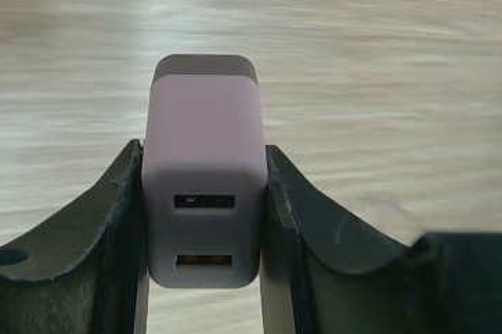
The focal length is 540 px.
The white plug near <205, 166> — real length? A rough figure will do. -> approximately 2 inches
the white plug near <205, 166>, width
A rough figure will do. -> approximately 1 inch
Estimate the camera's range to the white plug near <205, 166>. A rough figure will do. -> approximately 4 inches
